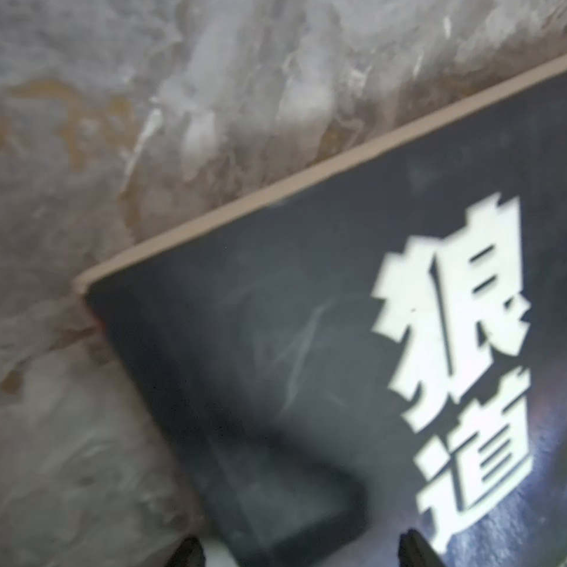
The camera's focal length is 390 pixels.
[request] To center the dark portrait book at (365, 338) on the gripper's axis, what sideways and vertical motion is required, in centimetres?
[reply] Right by 1.3 centimetres, up by 4.7 centimetres.
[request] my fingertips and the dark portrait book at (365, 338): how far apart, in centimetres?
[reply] 5.1 centimetres.
